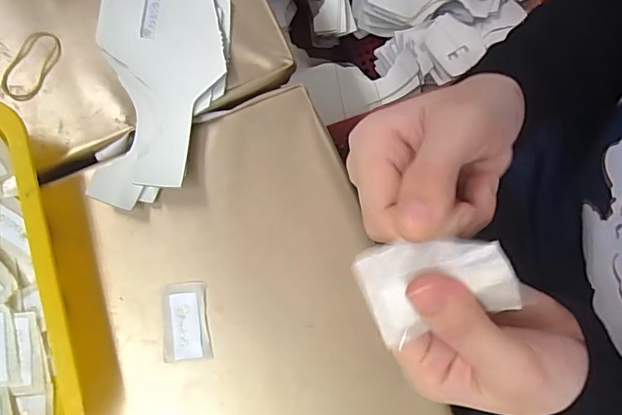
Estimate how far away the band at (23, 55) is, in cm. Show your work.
Edges: (54, 34), (10, 99)
Actual size ≈ 6.3 cm
Size in pixels = √((54 − 10)² + (99 − 34)²) = 78 px
Focal length ≈ 480 px
Depth = focal length × actual size ÷ size in pixels = 480 × 6.3 ÷ 78 = 38.8 cm
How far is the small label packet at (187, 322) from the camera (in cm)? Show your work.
Edges: (181, 284), (188, 361)
Actual size ≈ 5.6 cm
Size in pixels = √((188 − 181)² + (361 − 284)²) = 77 px
Depth = focal length × actual size ÷ size in pixels = 480 × 5.6 ÷ 77 = 34.9 cm
